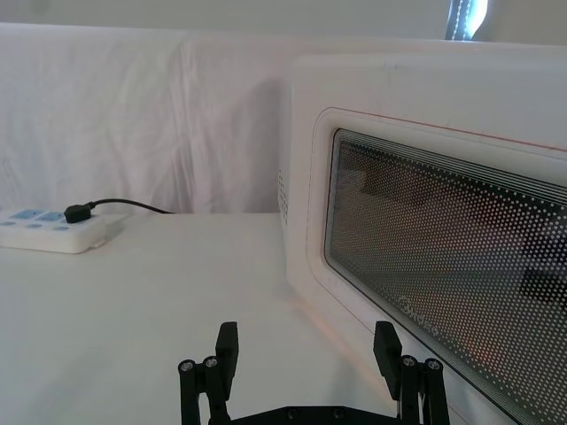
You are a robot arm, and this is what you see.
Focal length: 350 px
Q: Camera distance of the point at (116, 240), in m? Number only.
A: 0.510
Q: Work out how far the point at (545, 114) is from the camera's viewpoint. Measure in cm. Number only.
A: 14.9
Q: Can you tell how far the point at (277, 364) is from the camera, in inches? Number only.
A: 11.9
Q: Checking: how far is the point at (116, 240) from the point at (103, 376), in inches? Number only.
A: 10.5
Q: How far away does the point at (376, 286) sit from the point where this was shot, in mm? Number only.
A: 265
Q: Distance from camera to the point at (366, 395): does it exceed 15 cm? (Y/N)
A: Y
